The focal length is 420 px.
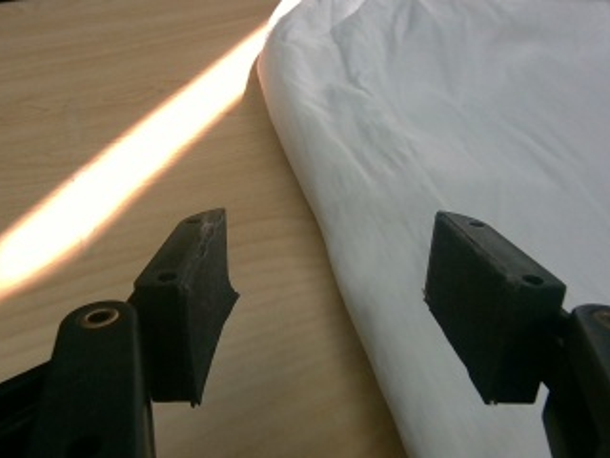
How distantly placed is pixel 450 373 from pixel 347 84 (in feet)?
0.645

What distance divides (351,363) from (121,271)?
0.119m

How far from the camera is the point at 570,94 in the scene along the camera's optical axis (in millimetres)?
297

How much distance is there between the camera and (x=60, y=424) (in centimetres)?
4.9

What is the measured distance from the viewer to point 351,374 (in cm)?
17.3

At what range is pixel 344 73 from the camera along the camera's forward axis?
29.2 cm

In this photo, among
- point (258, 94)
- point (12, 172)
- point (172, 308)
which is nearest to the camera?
point (172, 308)

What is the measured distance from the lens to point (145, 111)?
0.284 metres

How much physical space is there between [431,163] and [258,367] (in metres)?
0.158

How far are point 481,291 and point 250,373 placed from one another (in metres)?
0.117

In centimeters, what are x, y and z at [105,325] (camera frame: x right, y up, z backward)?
(-3.2, -1.6, -6.6)

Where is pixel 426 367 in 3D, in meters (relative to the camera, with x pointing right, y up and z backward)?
(0.049, -0.056, -0.169)

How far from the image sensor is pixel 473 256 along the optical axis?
85mm

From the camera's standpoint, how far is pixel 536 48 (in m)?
0.332

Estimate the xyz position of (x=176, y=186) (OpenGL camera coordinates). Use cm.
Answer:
(-7.5, 2.5, -23.8)

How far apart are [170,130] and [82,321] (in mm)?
226

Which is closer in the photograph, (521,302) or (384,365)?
(521,302)

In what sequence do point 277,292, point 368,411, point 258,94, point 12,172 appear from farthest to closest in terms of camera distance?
point 258,94 > point 12,172 > point 277,292 > point 368,411

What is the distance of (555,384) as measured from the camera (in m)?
0.071

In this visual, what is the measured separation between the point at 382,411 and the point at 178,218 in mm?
139

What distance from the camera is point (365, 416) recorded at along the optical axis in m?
0.163

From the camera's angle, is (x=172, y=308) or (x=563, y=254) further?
(x=563, y=254)

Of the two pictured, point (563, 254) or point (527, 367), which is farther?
point (563, 254)
